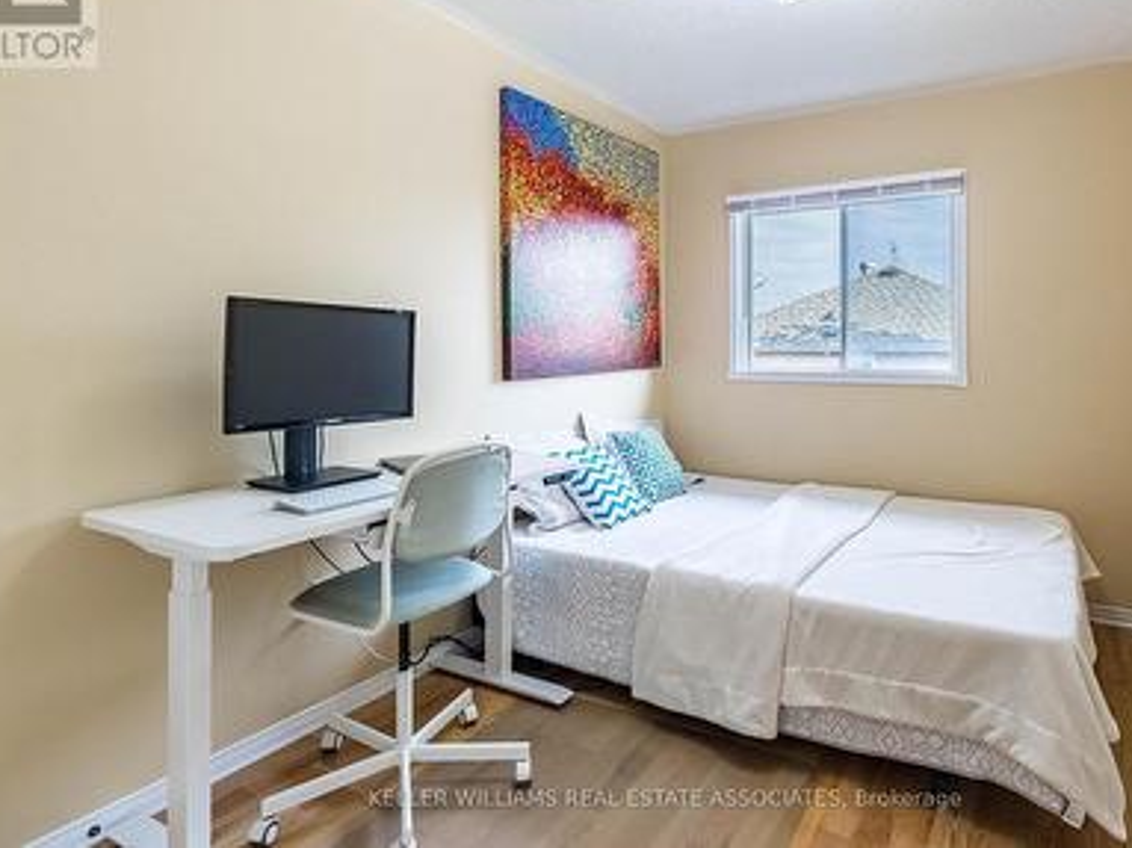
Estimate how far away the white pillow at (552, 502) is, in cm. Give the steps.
Endpoints: (514, 507), (577, 507)
Real size ≈ 25.2 cm
Size in pixels = 577 − 514 = 63 px
Focal length ≈ 700 px
Distance = focal length × real size ÷ size in pixels = 700 × 25.2 ÷ 63 = 280.0 cm
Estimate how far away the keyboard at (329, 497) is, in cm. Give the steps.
Endpoints: (275, 508), (398, 480)
Real size ≈ 33.6 cm
Size in pixels = √((398 − 275)² + (508 − 480)²) = 126 px
Distance = focal length × real size ÷ size in pixels = 700 × 33.6 ÷ 126 = 186.7 cm
